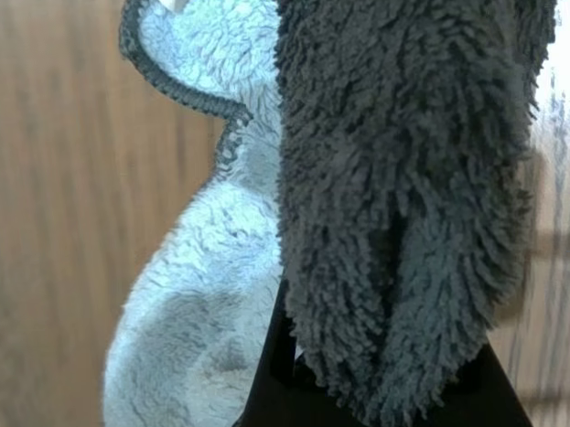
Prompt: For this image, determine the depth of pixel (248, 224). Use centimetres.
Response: It's 15.6 cm away.

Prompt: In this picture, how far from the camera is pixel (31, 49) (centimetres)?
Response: It's 18.2 cm away.

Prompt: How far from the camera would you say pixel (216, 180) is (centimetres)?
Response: Maybe 16.6 cm.

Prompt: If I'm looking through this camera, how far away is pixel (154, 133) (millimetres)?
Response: That's 184 mm.

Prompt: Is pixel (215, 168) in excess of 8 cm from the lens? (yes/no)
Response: yes

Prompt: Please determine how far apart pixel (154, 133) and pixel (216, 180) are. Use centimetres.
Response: approx 3.2 cm

